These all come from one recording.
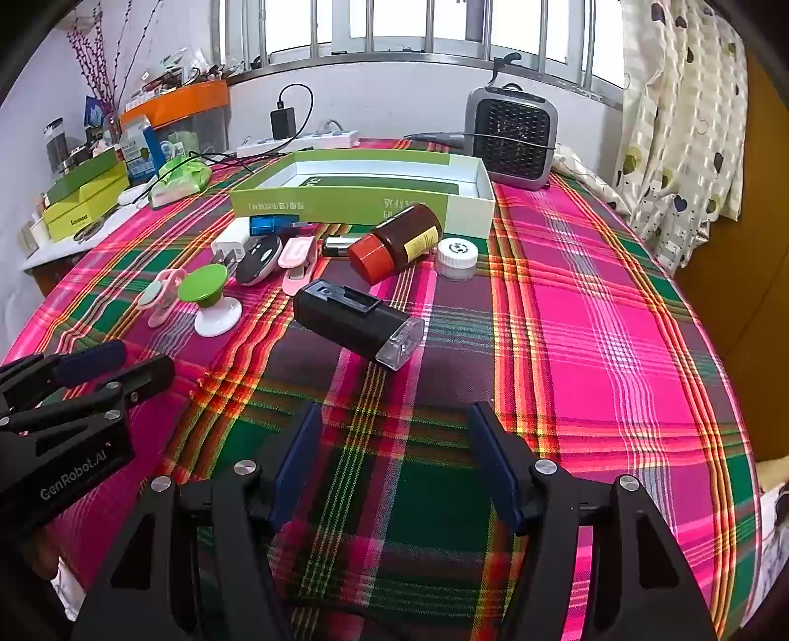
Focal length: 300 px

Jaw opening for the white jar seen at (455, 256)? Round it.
approximately 3cm
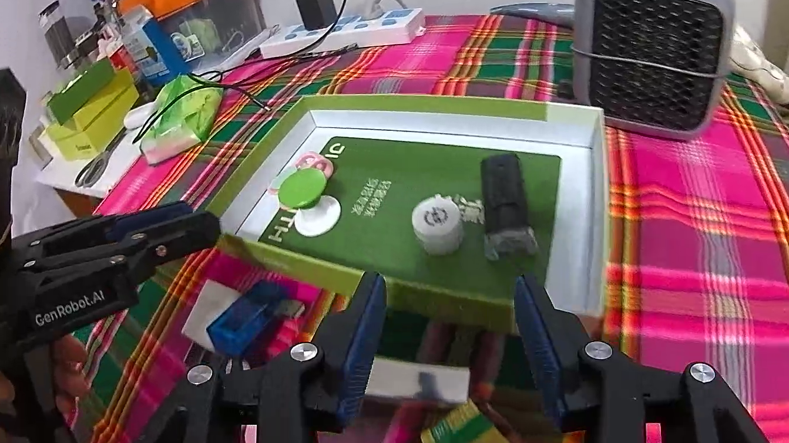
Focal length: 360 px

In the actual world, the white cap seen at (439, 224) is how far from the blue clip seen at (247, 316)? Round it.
approximately 11cm
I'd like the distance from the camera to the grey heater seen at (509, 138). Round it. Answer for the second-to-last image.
approximately 29cm
